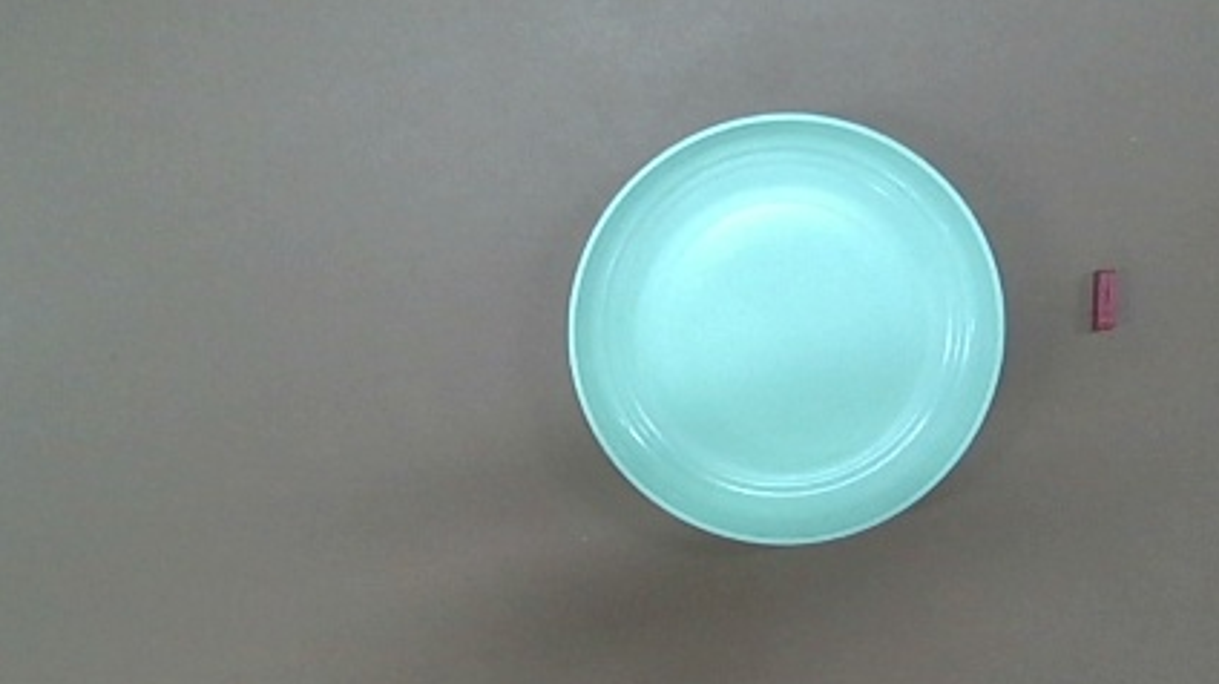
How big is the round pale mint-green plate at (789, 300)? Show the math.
Actual size ≈ 19.6 cm
Edges: (570, 329), (1001, 329)
Size in the image = 1001 - 570 = 431 px
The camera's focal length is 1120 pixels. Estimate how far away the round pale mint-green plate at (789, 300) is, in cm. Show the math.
Depth = focal length * actual size / size in the image = 1120 * 19.6 / 431 = 50.9 cm
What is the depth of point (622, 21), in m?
0.505
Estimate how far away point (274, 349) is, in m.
0.533
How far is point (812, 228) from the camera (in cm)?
51.6
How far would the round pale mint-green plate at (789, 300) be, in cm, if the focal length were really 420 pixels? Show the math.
Depth = focal length * actual size / size in the image = 420 * 19.6 / 431 = 19.1 cm
